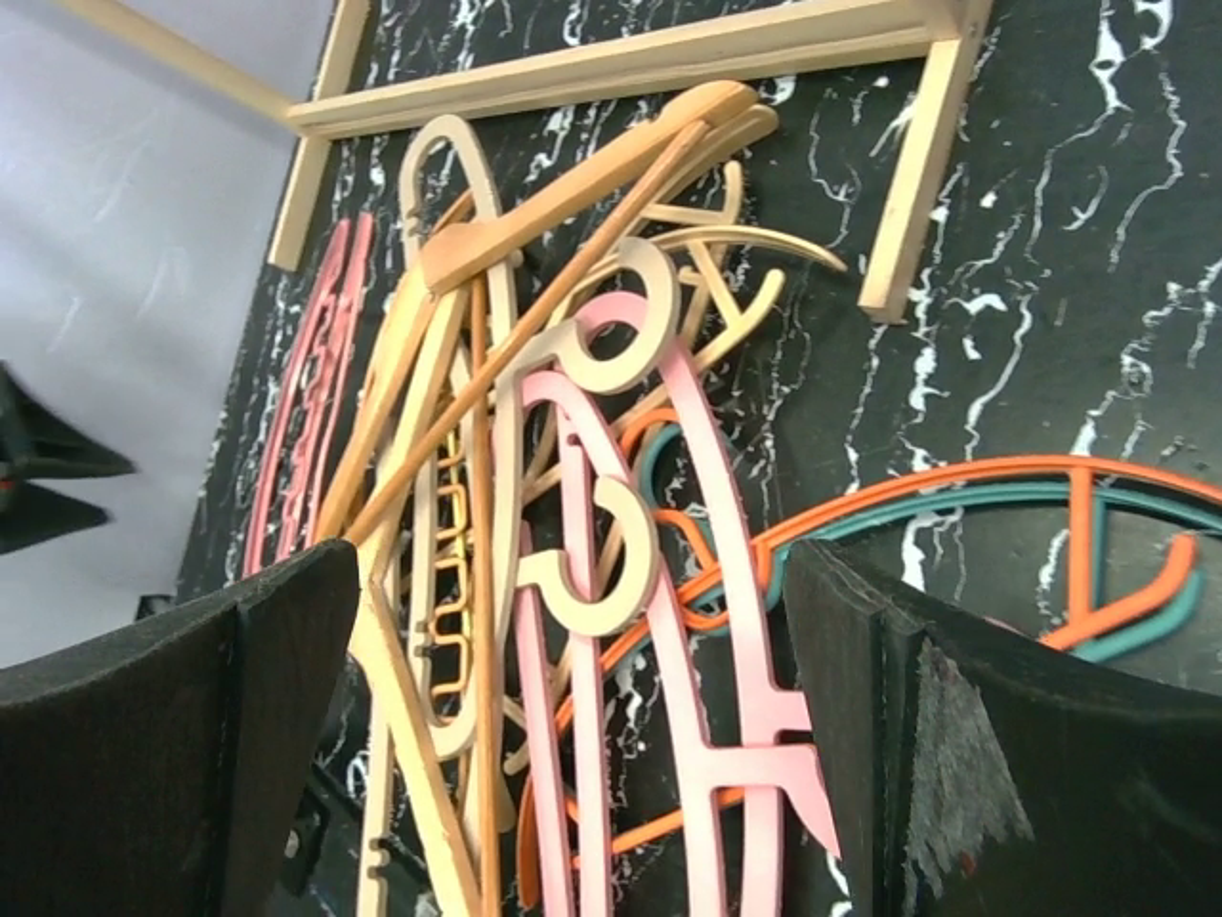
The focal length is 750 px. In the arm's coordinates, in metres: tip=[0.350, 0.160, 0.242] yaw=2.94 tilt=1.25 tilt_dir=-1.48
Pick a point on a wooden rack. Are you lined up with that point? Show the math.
Wooden rack: at (804, 37)
Going straight down, the gripper lands at: (921, 610)
Offset right in the picture ~ -0.016 m
Offset up in the picture ~ 0.282 m
Picture right, in the arm's axes = (cos(yaw), sin(yaw)) = (cos(2.94), sin(2.94)) = (-0.980, 0.200)
Picture up, in the arm's axes = (-sin(yaw), cos(yaw)) = (-0.200, -0.980)
Move = offset right * picture right + offset up * picture up = -0.016 * (-0.980, 0.200) + 0.282 * (-0.200, -0.980) = (-0.041, -0.280) m
New position = tip + move = (0.350, 0.160) + (-0.041, -0.280) = (0.309, -0.120) m
Length of the move = sqrt((-0.041)**2 + (-0.280)**2) = 0.283 m
Lined up (within 0.02 m)? 0.283 >= 0.02, so no
